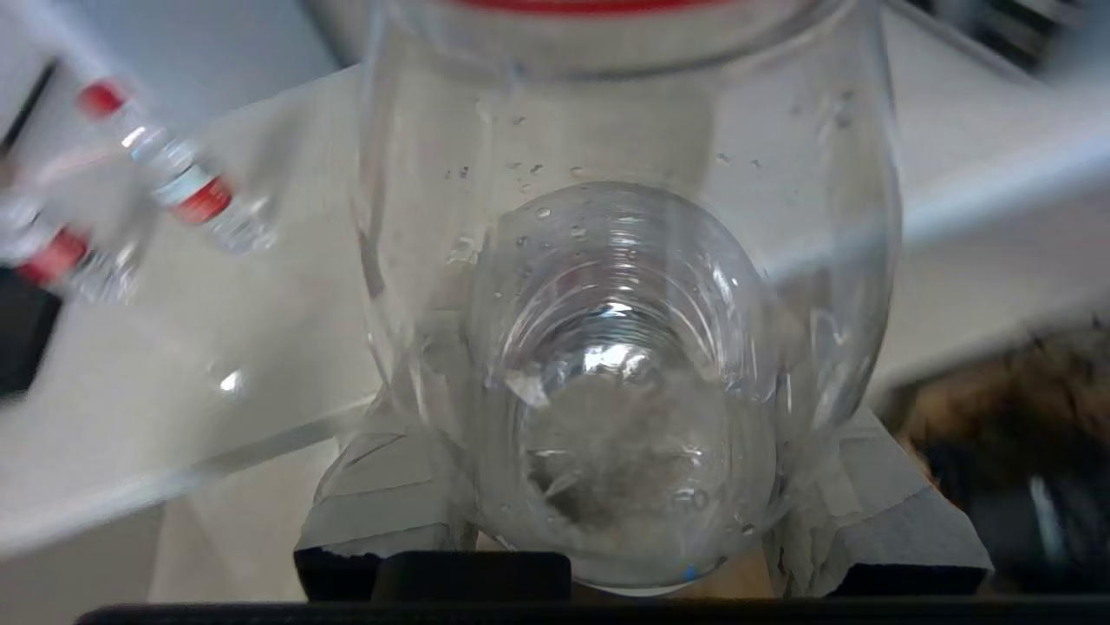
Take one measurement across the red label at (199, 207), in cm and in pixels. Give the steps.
Actual span ≈ 5.8 cm
Edges: (183, 220), (228, 186)
Span in pixels = √((228 − 183)² + (220 − 186)²) = 56 px
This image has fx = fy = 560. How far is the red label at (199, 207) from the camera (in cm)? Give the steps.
Distance = focal length × actual span / span in pixels = 560 × 5.8 / 56 = 58.0 cm
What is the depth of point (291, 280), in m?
0.60
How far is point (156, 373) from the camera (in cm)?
57.3
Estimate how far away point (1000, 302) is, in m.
0.81
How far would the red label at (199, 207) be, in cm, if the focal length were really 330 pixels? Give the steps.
Distance = focal length × actual span / span in pixels = 330 × 5.8 / 56 = 34.2 cm
